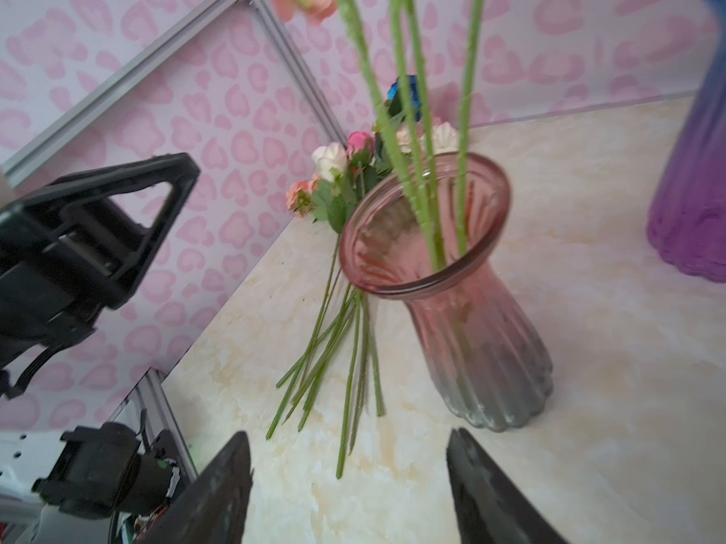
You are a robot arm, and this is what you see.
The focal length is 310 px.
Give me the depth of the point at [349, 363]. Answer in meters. About 0.41 m from the camera.
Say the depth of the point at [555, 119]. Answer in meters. It's about 0.49 m away.
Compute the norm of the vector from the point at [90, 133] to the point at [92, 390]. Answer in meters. Somewhere around 0.48 m.
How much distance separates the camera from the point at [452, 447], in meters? Approximately 0.09 m.
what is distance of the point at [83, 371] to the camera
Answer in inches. It's about 23 in away.
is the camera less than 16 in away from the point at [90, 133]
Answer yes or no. No.
